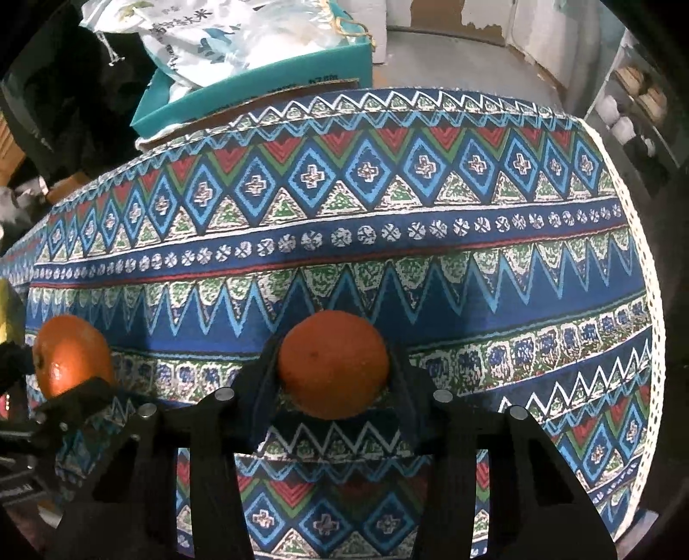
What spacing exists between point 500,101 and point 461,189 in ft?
0.319

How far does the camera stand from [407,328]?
0.435ft

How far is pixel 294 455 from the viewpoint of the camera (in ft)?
0.391

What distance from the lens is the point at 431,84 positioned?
0.708 m

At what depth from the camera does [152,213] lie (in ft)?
0.525

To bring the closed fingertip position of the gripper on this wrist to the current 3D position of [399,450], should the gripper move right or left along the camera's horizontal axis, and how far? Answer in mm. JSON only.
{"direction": "right", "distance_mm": 33}

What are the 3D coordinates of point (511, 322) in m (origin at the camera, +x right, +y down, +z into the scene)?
(0.099, 0.024, 0.122)

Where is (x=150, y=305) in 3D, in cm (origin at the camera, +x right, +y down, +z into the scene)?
(-12.6, 1.8, 15.3)

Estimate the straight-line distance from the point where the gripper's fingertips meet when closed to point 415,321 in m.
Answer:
0.044

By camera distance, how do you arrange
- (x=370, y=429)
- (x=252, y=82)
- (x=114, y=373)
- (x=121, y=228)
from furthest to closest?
(x=252, y=82)
(x=121, y=228)
(x=114, y=373)
(x=370, y=429)

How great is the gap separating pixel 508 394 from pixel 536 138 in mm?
176

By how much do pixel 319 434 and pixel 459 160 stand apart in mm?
182

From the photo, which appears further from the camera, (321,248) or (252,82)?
(252,82)

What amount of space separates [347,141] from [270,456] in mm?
193

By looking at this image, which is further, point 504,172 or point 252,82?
point 252,82

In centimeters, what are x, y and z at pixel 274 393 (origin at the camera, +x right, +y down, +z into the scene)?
(-2.3, 4.4, 9.3)

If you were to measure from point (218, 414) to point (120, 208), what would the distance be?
0.202 m

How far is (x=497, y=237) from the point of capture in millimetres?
136

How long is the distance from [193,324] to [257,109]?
15.5 centimetres

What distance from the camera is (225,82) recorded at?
9.61 inches

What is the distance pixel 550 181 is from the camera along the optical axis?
13.2cm

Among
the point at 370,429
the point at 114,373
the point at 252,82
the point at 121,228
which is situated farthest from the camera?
the point at 252,82

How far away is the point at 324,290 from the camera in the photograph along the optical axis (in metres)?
0.143

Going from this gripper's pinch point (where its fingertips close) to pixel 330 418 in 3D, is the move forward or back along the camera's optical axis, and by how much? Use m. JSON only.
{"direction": "back", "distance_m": 0.033}

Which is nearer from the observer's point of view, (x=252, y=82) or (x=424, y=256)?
(x=424, y=256)

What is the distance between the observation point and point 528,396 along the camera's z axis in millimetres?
106

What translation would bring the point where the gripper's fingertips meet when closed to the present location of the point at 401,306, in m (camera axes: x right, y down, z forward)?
(0.035, -0.022, 0.007)
